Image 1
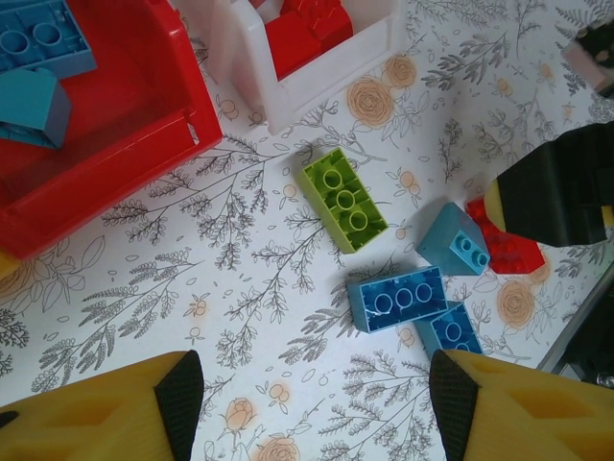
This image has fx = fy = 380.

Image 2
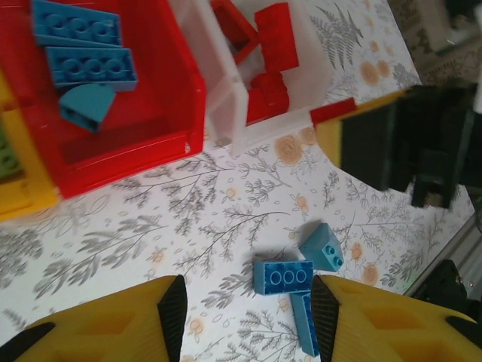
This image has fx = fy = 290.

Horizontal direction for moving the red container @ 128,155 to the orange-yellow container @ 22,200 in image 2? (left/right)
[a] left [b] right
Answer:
a
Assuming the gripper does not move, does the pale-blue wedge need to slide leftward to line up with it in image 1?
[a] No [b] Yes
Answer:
b
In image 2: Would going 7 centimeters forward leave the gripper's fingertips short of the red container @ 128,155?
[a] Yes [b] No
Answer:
a
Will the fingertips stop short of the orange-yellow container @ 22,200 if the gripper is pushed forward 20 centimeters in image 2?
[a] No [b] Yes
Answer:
a
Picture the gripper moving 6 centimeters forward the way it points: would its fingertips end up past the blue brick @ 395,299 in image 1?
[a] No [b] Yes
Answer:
a
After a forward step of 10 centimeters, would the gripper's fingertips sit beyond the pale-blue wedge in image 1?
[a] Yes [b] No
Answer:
b
